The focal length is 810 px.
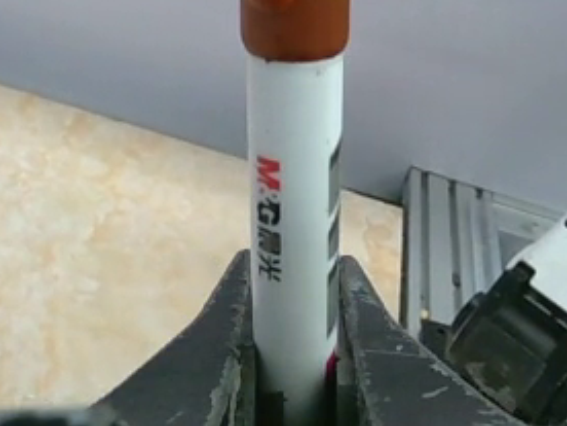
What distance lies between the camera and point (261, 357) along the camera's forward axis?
0.097 meters

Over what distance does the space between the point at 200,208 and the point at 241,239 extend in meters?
0.047

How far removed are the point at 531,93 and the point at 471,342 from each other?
1.108 feet

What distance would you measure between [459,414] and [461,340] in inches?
17.17

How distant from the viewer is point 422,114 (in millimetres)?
777

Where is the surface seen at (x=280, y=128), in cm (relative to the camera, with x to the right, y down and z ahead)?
(0.0, -0.8, 8.0)

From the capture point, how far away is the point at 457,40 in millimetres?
723

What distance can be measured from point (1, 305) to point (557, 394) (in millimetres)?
375

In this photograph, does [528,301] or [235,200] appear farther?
[235,200]

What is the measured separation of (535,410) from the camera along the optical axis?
0.477m

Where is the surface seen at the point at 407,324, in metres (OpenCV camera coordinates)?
(0.103, 0.091, 0.666)

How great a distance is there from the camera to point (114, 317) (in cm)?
58.9

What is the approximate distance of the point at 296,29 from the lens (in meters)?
0.074

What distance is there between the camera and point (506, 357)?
485 millimetres

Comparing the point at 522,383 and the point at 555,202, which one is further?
the point at 555,202

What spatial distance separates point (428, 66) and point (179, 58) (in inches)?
9.37

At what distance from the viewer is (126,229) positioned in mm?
659

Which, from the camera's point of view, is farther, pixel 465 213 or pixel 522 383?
pixel 465 213

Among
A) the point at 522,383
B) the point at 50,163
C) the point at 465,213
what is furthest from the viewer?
the point at 465,213

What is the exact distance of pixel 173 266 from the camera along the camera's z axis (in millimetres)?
644

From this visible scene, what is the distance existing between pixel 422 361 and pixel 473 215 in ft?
2.381

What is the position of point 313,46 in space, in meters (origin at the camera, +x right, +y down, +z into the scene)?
(0.003, -0.016, 0.075)

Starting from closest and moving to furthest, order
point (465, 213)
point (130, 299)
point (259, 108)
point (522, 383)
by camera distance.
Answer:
1. point (259, 108)
2. point (522, 383)
3. point (130, 299)
4. point (465, 213)
